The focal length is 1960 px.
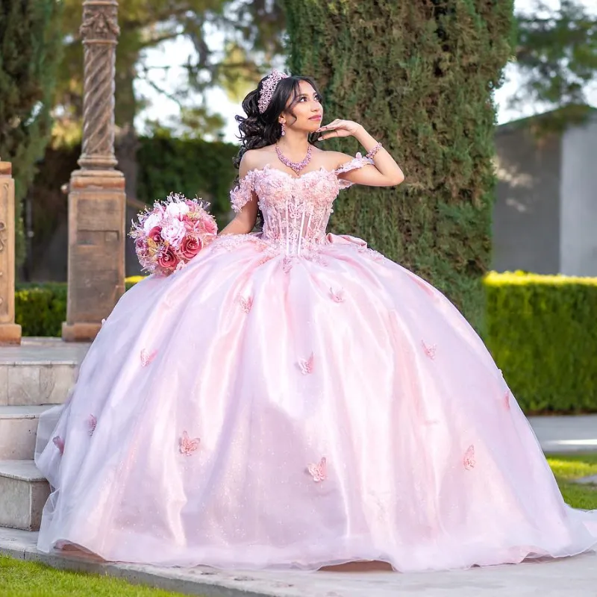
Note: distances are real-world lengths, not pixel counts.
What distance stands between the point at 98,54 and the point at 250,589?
8.07 meters

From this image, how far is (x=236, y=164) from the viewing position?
30.9 ft

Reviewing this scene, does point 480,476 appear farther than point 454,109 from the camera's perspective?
No

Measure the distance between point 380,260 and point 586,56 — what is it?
59.8ft

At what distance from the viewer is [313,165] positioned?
8843 mm

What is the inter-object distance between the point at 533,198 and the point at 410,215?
61.1 ft

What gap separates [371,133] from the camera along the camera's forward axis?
39.3 feet

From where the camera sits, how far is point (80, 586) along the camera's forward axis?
698 centimetres

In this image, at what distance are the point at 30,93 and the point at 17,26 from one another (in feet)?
2.74

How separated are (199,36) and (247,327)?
71.7ft

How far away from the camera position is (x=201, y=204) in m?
8.90

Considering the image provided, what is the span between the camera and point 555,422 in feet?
62.1

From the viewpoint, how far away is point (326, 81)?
12.1 metres

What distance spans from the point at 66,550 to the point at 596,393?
13.4 meters

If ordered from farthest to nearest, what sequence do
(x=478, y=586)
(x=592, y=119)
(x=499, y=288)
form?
1. (x=592, y=119)
2. (x=499, y=288)
3. (x=478, y=586)

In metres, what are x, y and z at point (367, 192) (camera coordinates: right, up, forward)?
(0.42, 0.65, 12.01)

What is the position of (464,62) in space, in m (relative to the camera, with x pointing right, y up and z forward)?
(1.02, 1.45, 12.02)

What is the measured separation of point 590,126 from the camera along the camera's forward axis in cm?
2937

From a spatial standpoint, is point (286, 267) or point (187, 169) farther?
point (187, 169)

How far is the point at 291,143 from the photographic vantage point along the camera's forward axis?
8880 mm

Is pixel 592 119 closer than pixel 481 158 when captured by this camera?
No

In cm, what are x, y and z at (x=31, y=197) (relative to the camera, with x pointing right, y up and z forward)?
(-405, 154, 2977)

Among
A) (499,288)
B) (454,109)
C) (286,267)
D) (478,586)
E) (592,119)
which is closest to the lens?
(478,586)
